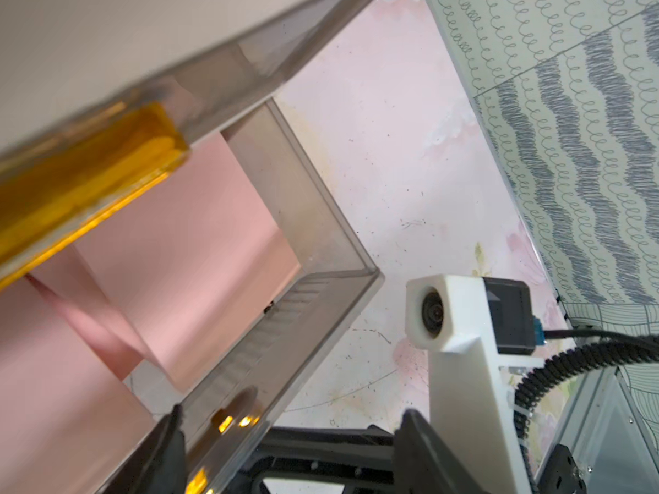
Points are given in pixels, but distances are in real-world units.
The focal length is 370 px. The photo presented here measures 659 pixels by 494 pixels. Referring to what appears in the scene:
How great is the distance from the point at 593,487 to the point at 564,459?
0.296 feet

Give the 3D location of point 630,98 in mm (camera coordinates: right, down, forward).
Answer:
(355, -168, 473)

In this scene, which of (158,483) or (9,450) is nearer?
(158,483)

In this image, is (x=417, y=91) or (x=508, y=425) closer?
(x=508, y=425)

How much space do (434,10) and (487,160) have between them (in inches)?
8.23

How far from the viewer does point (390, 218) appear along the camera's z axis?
396 mm

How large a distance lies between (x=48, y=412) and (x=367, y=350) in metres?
0.266

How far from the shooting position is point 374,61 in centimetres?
41.4

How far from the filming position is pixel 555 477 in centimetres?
48.8

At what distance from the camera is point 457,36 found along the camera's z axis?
565 mm

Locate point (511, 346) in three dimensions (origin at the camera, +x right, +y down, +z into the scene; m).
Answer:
(0.076, 0.039, 0.170)

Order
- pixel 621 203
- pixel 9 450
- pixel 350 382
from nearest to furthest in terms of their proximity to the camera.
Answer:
pixel 9 450 < pixel 350 382 < pixel 621 203

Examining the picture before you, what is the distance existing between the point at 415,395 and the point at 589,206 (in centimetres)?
38.2

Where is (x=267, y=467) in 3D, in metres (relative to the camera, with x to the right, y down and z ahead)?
(-0.023, 0.073, 0.134)

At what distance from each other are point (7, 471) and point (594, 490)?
0.662 metres

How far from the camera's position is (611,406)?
614 mm

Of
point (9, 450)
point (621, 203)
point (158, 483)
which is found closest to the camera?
point (158, 483)

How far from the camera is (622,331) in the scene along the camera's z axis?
2.030 feet

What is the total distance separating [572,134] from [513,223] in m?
0.135

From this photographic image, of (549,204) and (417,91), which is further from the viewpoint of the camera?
(549,204)

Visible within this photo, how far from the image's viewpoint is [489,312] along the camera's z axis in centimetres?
17.0

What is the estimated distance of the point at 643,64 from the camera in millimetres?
450

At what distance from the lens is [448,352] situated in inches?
7.00
